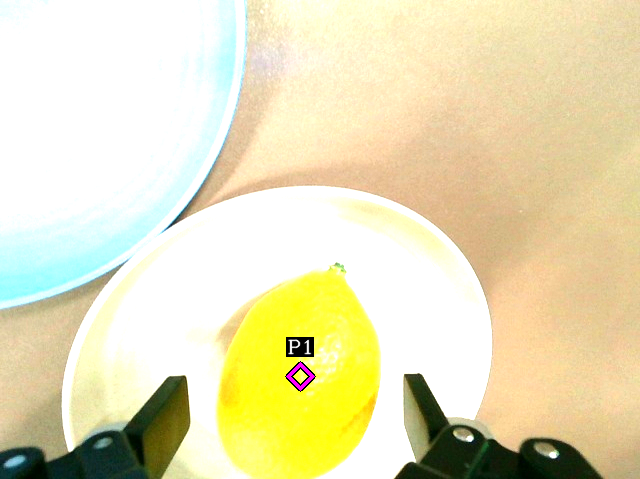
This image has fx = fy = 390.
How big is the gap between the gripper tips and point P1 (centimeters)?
~4 cm.
